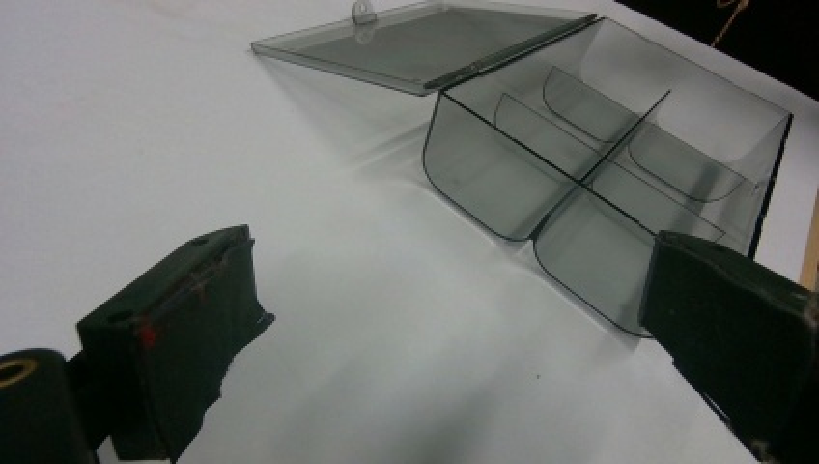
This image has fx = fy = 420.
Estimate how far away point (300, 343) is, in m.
0.132
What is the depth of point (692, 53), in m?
0.404
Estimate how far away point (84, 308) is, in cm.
12.5
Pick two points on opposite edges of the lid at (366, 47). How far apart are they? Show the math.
Actual size ~ 15.4 cm
Edges: (254, 47), (537, 47)
Size in pixels = 537 - 254 = 283 px
